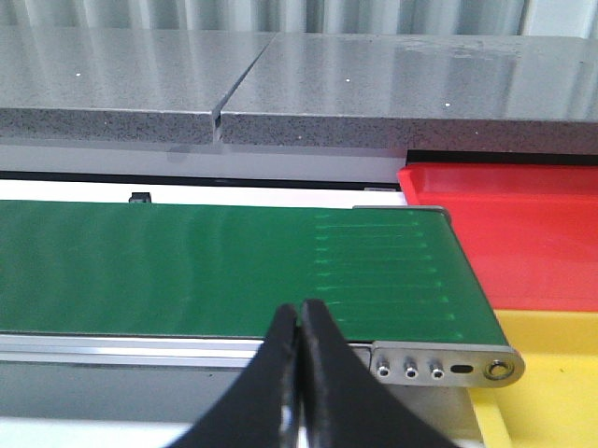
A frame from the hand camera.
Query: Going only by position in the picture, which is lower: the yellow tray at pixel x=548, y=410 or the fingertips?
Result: the yellow tray at pixel x=548, y=410
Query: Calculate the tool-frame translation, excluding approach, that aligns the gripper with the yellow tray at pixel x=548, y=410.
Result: 6.1 inches to the right / 5.8 inches down
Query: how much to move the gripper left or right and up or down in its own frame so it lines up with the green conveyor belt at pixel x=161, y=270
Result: 3.7 inches to the left / 2.8 inches down
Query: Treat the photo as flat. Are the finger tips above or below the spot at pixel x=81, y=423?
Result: above
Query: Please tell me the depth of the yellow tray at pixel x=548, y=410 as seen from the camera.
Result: 11.5 inches
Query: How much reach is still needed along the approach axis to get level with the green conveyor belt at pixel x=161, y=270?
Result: 6.9 inches
